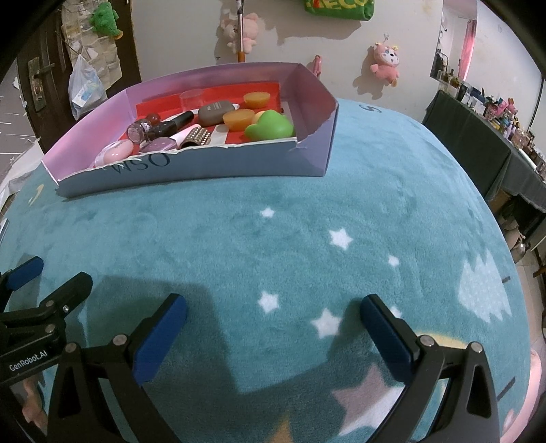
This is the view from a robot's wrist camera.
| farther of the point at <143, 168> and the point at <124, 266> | the point at <143, 168> |
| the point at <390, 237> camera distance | 13.7 centimetres |
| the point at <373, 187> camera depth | 16.9 centimetres |
